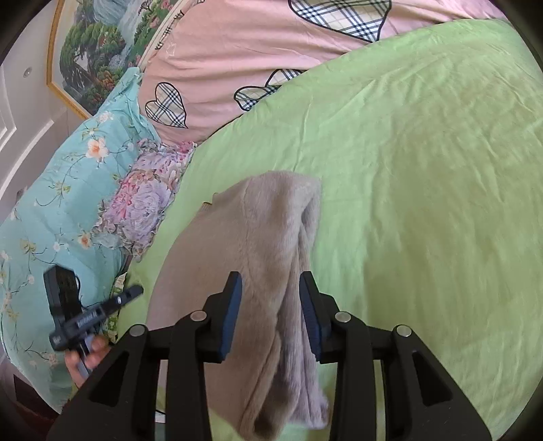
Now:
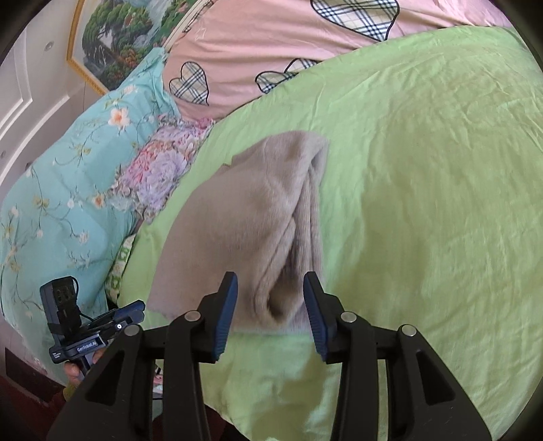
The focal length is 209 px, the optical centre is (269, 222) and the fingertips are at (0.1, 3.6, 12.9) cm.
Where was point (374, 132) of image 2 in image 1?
[376, 165]
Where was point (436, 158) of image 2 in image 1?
[460, 215]
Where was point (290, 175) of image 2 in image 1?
[275, 245]
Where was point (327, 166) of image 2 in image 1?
[321, 216]
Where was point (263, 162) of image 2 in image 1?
[243, 219]
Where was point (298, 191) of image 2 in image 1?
[286, 273]
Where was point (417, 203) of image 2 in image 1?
[434, 289]
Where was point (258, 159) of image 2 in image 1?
[238, 212]
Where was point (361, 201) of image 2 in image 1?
[364, 273]
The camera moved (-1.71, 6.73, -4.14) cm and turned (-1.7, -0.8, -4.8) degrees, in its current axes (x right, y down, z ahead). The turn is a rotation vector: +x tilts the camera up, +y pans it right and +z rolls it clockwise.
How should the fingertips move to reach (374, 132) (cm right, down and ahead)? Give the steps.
Match in image 1: (376, 165)
Lens distortion: too large to triangulate
Depth by eye ~ 24.7 cm
Right of the camera ~ 14.9 cm
Down from the camera ~ -12.8 cm
From the fingertips = (right, down, depth) - fingertips = (14.9, -12.8, 24.7) - (0.1, 3.6, 12.9) = (14.8, -16.4, 11.8) cm
Between the fingers? no
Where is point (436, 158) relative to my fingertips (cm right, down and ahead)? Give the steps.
Match in image 1: (460, 215)
Lens distortion: too large to triangulate
Depth by eye ~ 14.8 cm
Right of the camera ~ 16.5 cm
Down from the camera ~ -6.3 cm
From the fingertips = (right, down, depth) - fingertips = (16.5, -6.3, 14.8) - (0.1, 3.6, 12.9) = (16.4, -9.9, 1.9) cm
Between the fingers? no
